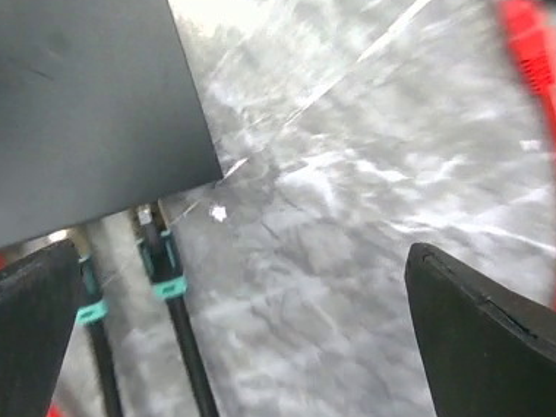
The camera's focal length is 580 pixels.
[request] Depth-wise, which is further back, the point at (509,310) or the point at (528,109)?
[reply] That's the point at (528,109).
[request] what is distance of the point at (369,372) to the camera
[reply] I'd say 0.230 m.
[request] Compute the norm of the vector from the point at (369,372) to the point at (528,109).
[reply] roughly 0.118 m
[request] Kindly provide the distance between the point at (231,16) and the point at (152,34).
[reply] 0.037 m or so.
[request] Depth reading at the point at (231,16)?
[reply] Roughly 0.197 m.
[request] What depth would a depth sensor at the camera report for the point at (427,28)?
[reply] About 0.208 m.
